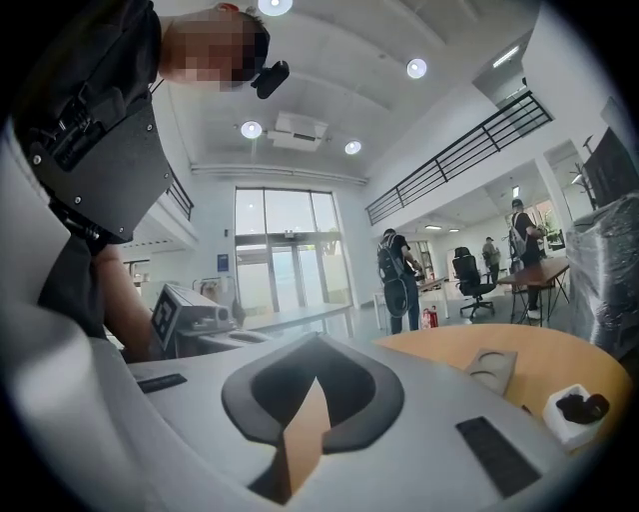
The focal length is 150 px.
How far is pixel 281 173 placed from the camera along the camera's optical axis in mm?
6037

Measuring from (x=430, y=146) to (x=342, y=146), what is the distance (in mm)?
3856

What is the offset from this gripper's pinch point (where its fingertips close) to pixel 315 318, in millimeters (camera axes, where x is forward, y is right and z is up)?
(1957, -49, -882)

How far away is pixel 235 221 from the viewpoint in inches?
213.44

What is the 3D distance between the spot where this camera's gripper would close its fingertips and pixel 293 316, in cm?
230.8

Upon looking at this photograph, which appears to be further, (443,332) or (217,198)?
(217,198)

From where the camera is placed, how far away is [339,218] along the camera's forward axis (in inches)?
282.47

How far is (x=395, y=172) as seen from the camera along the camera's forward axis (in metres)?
5.778

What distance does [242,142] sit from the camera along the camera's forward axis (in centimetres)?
496.7

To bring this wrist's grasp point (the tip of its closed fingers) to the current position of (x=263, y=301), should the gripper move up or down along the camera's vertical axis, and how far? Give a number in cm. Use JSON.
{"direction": "down", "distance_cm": 175.3}

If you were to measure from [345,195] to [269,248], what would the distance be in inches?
190.34

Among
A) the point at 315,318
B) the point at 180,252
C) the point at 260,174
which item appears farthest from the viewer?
the point at 260,174

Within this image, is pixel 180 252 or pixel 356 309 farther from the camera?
pixel 356 309

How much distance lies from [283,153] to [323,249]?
15.847 feet

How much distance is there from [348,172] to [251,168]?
16.588 feet

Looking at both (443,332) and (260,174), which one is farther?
(260,174)

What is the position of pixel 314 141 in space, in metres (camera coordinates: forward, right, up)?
(4.685, -0.176, 4.051)

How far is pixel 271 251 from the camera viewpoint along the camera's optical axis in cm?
587.4

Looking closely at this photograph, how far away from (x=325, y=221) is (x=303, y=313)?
5.511 m

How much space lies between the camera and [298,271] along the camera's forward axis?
20.077ft

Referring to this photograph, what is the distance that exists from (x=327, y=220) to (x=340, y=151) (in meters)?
3.523

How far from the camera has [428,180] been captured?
4498 millimetres

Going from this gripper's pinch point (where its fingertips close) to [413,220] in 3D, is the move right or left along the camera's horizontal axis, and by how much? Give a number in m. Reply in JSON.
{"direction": "right", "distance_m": 3.832}

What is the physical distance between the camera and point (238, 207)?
5.643m

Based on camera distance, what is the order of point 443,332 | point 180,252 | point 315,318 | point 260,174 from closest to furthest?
point 443,332, point 315,318, point 180,252, point 260,174

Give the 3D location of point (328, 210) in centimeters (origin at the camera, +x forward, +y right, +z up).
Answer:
(741.7, 51.1, 218.8)

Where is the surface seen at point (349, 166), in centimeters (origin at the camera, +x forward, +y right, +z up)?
(754.0, 171.9, 482.4)
